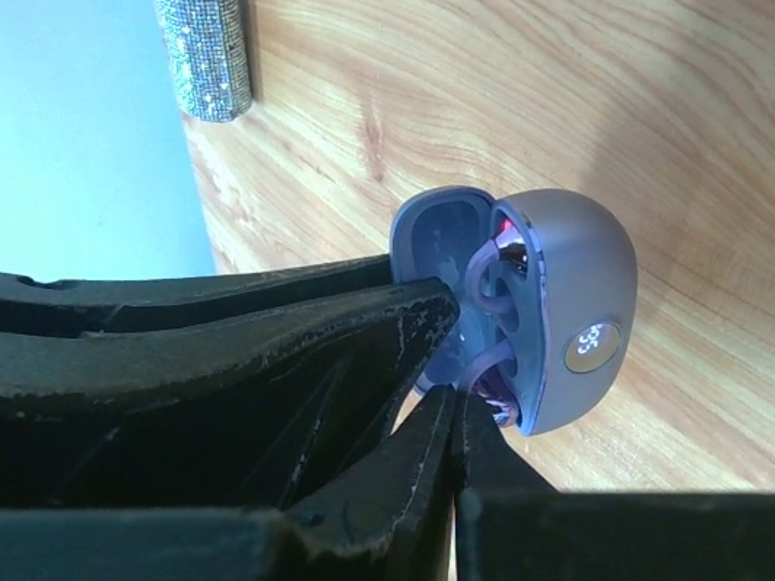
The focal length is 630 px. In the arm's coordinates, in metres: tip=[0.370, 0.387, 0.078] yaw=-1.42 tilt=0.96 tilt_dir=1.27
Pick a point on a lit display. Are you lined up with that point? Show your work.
Lit display: at (590, 345)
Where the gripper would land if it went straight down: (498, 382)
Gap right in the image: about 0.019 m
Gap up in the image: about 0.015 m
Image right, in the arm's axes = (cos(yaw), sin(yaw)) = (cos(-1.42), sin(-1.42)) = (0.150, -0.989)
Image up, in the arm's axes = (-sin(yaw), cos(yaw)) = (0.989, 0.150)
Move = gap right * image right + gap up * image up = 0.019 * (0.150, -0.989) + 0.015 * (0.989, 0.150) = (0.018, -0.017) m
New position = tip + move = (0.370, 0.387) + (0.018, -0.017) = (0.388, 0.370) m
Length of the move = sqrt(0.018^2 + (-0.017)^2) = 0.025 m
Lined up (within 0.02 m)? 0.025 >= 0.02, so no
